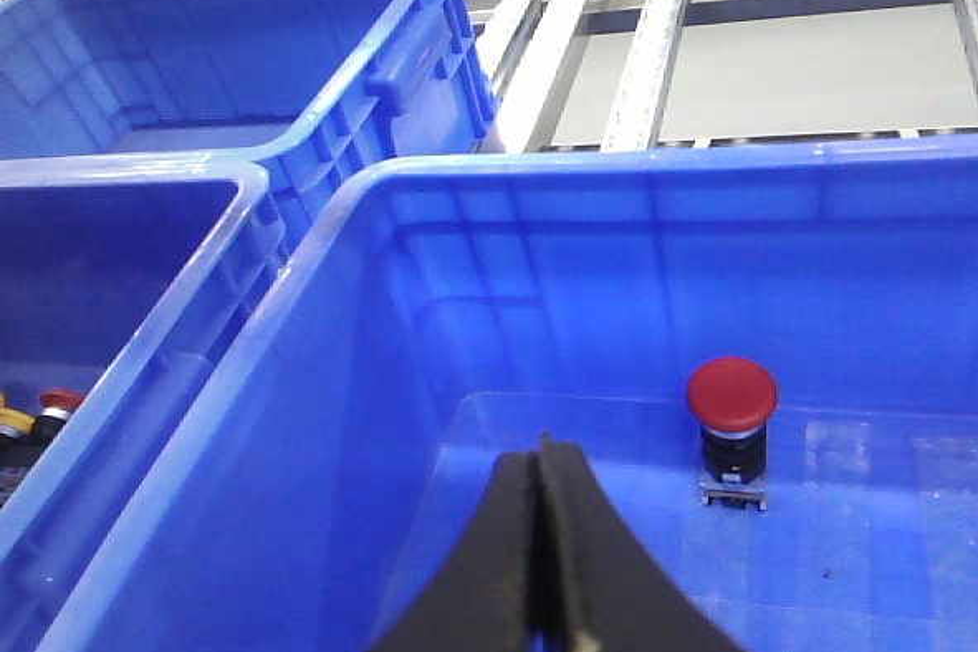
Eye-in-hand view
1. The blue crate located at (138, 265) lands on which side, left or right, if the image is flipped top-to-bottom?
left
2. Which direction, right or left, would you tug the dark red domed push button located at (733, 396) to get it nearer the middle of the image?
left
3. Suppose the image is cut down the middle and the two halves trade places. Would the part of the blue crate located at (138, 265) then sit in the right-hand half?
yes
